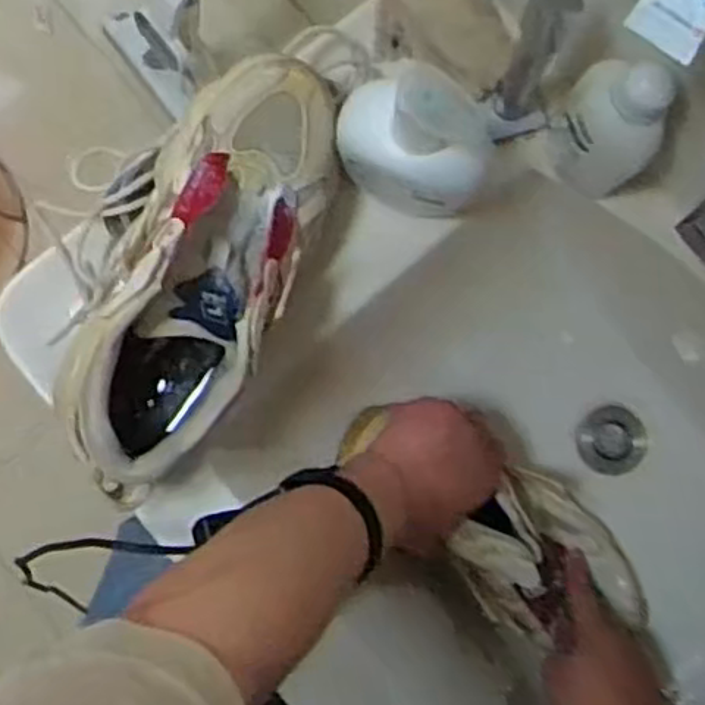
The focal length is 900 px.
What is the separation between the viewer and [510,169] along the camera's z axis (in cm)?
60.7

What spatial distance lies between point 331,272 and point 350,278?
0.020 metres

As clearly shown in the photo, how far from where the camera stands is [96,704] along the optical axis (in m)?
0.294

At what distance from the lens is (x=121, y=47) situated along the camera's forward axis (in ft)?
4.620

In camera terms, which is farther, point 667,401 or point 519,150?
point 667,401

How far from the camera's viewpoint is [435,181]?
55.9 cm

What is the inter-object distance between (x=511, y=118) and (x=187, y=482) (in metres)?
0.348

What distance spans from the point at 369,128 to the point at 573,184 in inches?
6.96

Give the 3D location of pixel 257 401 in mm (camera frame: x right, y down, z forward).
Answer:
(-67, 34, 652)

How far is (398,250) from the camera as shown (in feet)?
2.133

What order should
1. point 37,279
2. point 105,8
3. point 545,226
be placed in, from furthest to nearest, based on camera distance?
1. point 105,8
2. point 545,226
3. point 37,279

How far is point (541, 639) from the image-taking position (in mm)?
712

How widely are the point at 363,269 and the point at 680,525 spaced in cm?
35.6

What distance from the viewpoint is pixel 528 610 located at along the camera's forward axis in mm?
717

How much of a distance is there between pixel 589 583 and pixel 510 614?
0.067 metres

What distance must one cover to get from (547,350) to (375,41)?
308 millimetres

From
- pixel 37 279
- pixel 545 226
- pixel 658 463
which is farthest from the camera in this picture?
pixel 658 463

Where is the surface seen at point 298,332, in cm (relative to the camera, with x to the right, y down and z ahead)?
(-3.7, -1.4, 63.2)

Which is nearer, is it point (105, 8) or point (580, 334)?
point (580, 334)

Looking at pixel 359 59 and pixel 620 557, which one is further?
pixel 620 557

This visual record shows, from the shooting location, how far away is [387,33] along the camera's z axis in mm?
656

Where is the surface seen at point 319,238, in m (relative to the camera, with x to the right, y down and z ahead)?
(-0.022, -0.078, 0.614)

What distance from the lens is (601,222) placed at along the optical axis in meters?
0.675
